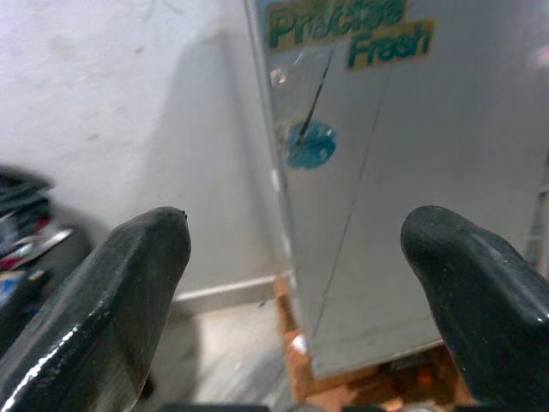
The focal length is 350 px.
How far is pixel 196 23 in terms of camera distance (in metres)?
0.805

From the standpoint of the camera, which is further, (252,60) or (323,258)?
(323,258)

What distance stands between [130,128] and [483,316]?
940mm

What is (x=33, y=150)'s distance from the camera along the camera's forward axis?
34.73 inches

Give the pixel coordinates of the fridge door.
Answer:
(403, 172)

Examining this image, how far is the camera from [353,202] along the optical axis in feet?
1.676

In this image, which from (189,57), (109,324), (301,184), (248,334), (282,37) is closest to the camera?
(109,324)

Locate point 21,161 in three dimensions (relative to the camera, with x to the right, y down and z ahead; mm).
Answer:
(-657, -115, 891)

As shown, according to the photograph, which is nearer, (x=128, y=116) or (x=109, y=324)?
(x=109, y=324)

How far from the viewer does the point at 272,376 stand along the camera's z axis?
0.929 meters

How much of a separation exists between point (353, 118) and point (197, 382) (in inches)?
32.85

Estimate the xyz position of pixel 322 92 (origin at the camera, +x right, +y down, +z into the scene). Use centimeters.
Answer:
(5.6, -14.0, 42.8)

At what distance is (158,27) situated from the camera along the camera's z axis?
0.796m

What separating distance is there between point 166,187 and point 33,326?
953 millimetres

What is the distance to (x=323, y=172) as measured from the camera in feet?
1.575

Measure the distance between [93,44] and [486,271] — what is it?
944mm

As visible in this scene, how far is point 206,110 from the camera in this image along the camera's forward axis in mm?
890

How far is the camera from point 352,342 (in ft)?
2.148
